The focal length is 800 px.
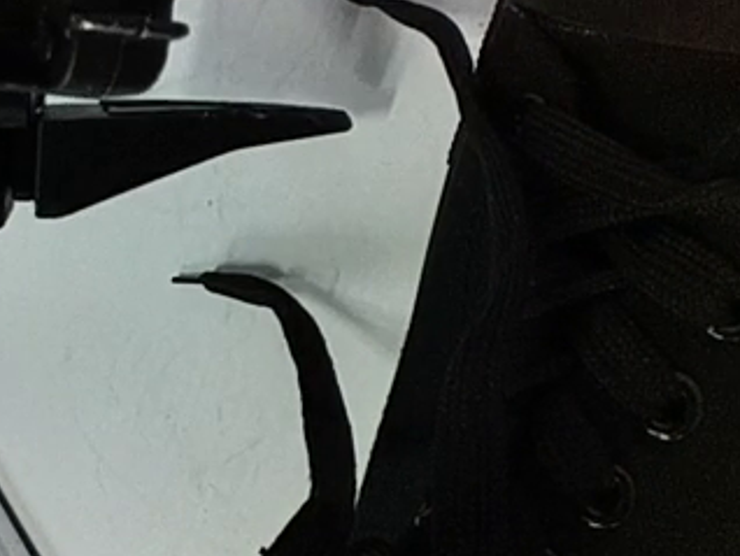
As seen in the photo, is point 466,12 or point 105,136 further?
point 466,12

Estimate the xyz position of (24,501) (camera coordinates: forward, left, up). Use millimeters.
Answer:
(336, 156, -105)

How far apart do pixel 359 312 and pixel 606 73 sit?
0.340ft

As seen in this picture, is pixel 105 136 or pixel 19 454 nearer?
pixel 105 136

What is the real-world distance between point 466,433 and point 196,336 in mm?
149

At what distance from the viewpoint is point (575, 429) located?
11.5 cm

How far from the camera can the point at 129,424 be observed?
0.909ft

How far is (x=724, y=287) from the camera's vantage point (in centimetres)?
10.3

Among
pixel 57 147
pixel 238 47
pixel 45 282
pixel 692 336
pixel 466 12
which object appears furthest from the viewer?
pixel 45 282

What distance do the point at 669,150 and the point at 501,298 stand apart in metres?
0.034

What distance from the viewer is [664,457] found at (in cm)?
10.9

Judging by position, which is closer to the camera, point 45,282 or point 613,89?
point 613,89

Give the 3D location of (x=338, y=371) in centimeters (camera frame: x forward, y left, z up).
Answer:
(21.1, 0.8, -2.5)

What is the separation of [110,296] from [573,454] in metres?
0.213

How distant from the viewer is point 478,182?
139 mm

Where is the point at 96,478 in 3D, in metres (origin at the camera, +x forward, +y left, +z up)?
(0.291, 0.104, -0.079)

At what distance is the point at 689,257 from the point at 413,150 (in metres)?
0.100

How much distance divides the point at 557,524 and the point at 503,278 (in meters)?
0.039

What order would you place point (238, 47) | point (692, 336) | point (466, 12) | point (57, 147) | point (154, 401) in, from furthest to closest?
point (154, 401) > point (238, 47) > point (466, 12) > point (57, 147) > point (692, 336)

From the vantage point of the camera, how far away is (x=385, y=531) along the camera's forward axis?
0.136 meters

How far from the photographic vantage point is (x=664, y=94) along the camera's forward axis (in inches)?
4.43

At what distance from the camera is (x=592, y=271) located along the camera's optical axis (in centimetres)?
11.8

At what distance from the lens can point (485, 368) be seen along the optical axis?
4.78 inches
